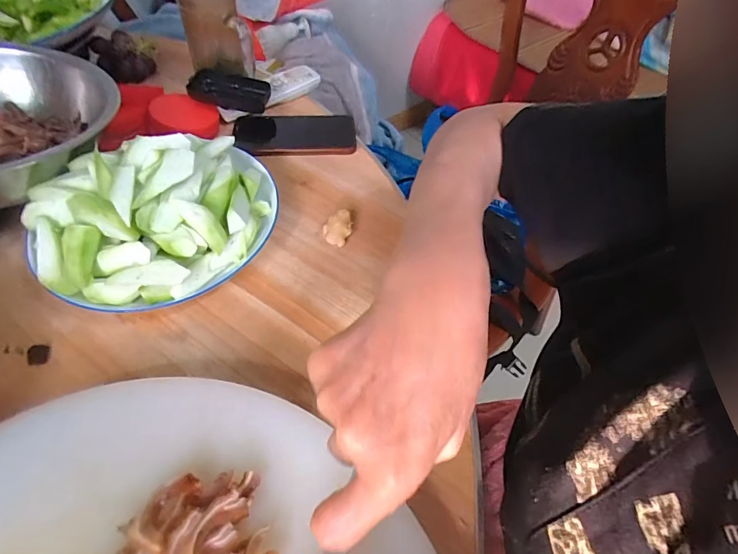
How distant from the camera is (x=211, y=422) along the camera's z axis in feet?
1.010

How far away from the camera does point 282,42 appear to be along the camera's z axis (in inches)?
35.98

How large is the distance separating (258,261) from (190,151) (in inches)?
4.86

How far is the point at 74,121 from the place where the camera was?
50.1 cm

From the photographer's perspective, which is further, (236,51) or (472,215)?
(236,51)

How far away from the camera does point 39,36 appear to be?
1.656 feet

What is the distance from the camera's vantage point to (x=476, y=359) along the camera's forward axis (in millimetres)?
207

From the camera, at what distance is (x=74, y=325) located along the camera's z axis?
1.239ft

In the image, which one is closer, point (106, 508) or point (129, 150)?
point (106, 508)

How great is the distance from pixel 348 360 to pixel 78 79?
50.7cm

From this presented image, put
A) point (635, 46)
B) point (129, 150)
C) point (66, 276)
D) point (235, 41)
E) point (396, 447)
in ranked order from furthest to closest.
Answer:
point (635, 46) → point (235, 41) → point (129, 150) → point (66, 276) → point (396, 447)

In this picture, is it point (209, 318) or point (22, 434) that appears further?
point (209, 318)

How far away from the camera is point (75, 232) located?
1.184 ft

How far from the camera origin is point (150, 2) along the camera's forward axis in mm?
902

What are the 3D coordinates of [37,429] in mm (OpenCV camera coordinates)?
(-232, 107, 286)

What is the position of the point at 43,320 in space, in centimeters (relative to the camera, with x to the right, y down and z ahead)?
(-30.4, 4.1, 38.2)

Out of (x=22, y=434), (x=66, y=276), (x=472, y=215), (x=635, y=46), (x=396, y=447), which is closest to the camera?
(x=396, y=447)

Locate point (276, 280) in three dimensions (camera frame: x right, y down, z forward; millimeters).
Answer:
(-95, 3, 426)

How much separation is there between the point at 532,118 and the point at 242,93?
0.415 m

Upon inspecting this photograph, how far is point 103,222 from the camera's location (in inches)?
14.30

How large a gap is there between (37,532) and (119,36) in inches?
24.75

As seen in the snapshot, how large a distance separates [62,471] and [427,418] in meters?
0.256

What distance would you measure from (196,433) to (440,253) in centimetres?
21.9
